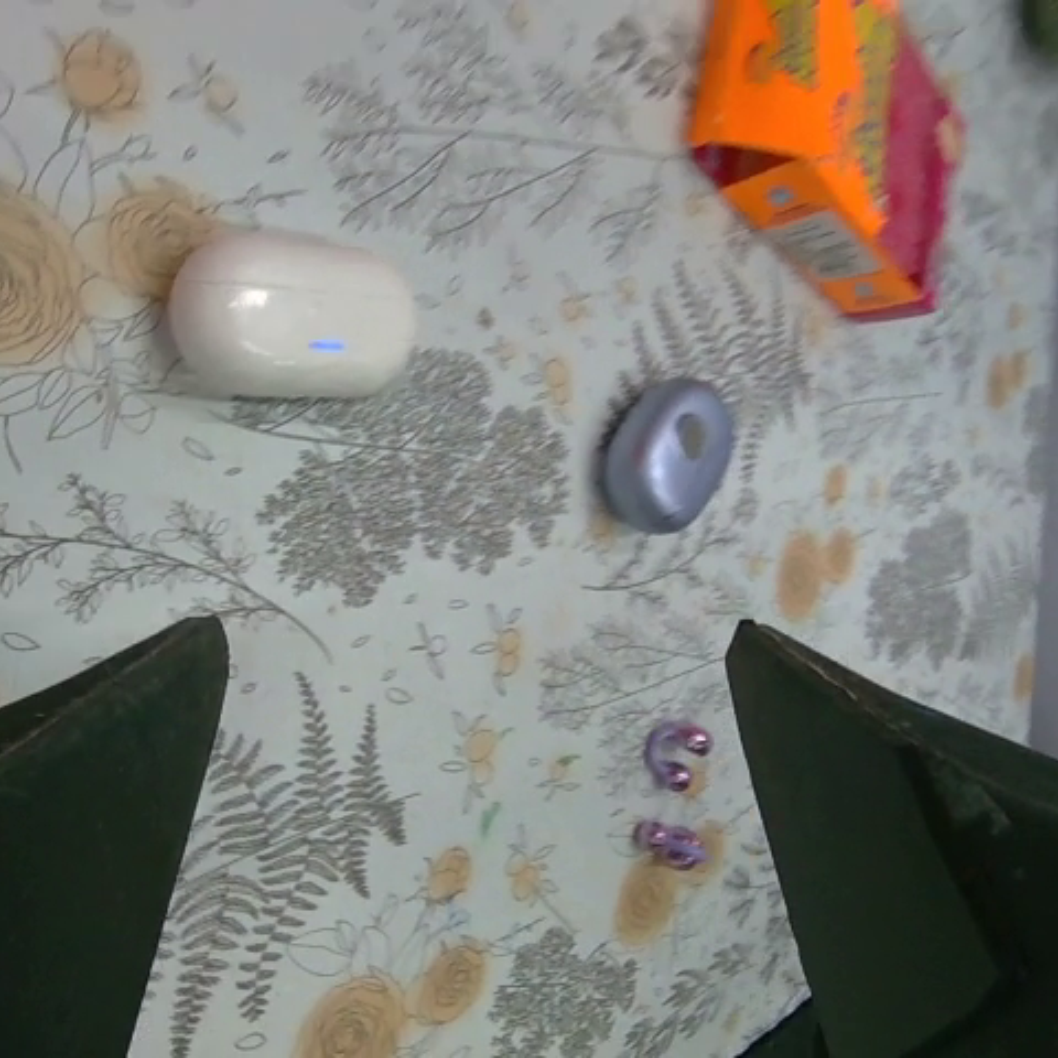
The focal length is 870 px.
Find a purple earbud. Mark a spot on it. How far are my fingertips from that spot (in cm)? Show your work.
Where the fingertips would meet: at (477, 641), depth ≈ 14.9 cm
Purple earbud: at (675, 847), depth ≈ 35.4 cm
Forward = object depth - fingertip depth = 35.4 - 14.9 = 20.5 cm
Right of the fingertips ≈ 7.9 cm
Down from the fingertips ≈ 10.9 cm
Distance = √(forward² + right² + down²) = √(20.5² + 7.9² + 10.9²) = 24.5 cm
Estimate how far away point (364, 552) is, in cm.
25.9
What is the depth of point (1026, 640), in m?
0.67
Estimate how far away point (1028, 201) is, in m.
0.61
